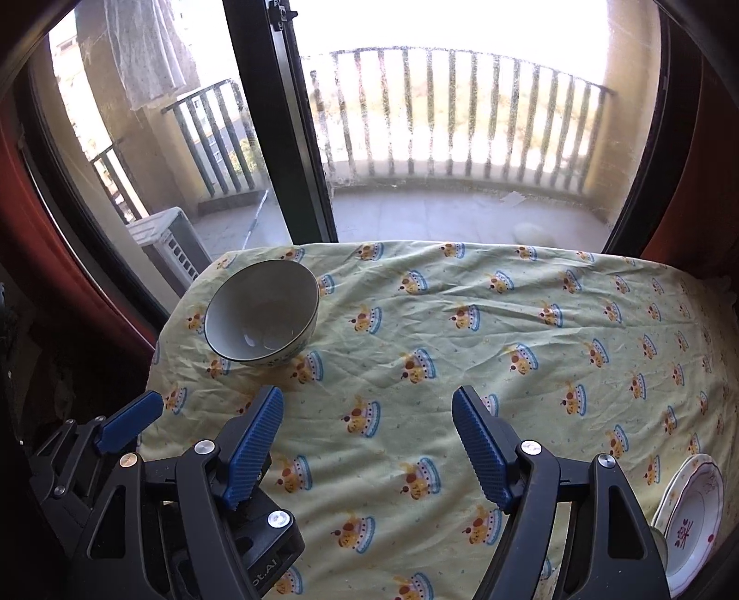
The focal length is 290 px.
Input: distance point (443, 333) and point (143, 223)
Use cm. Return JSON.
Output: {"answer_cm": 170.2}
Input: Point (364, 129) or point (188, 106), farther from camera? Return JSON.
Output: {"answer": "point (188, 106)"}
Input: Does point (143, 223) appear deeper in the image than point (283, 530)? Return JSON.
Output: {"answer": true}
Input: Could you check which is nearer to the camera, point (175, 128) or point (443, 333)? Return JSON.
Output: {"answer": "point (443, 333)"}
